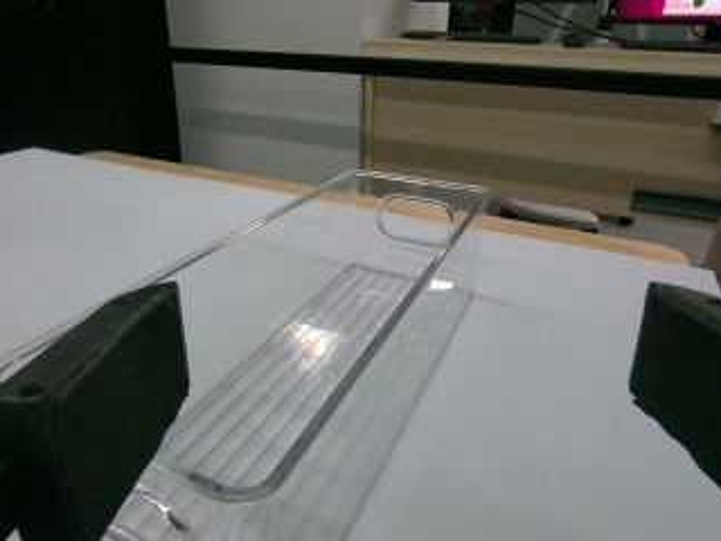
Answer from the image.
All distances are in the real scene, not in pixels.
Pixel [460, 415] and pixel [334, 158] are 150 centimeters apart.
In this image, the depth of pixel [379, 104] is roughly 153 centimeters.
In the real scene, pixel [122, 43] and pixel [368, 512] are separated by 163 centimeters, point to point.
Between pixel [122, 43] and pixel [460, 415], the one lying at greater depth is pixel [122, 43].
The camera sees pixel [104, 102] at a depth of 149 centimeters.
Going straight from pixel [294, 469] to pixel [104, 102] covers 167 centimeters.
Relative to the camera, pixel [334, 158] sits at a depth of 165 centimeters.
